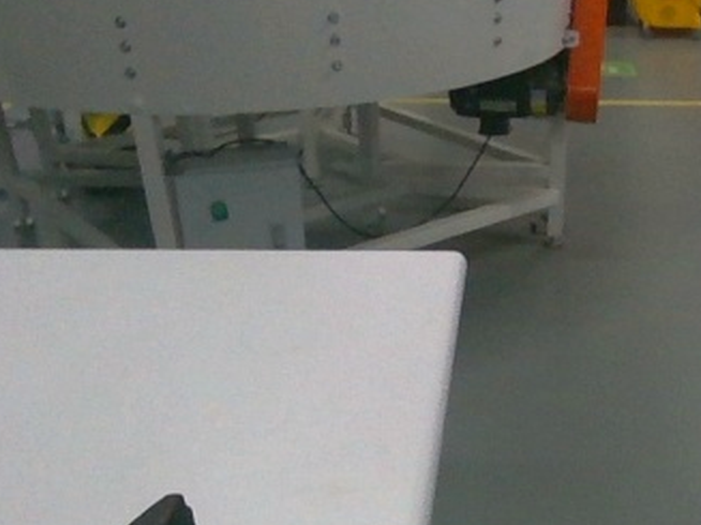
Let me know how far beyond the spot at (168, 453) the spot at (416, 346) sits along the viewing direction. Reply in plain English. Around 8.9 cm, I think.
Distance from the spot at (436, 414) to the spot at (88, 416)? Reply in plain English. My estimate is 23.0 cm.
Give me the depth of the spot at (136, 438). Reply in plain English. It's 57.3 cm away.
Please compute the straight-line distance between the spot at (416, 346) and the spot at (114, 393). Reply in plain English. About 21.2 cm.
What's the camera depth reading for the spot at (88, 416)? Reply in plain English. Depth: 60.2 cm.
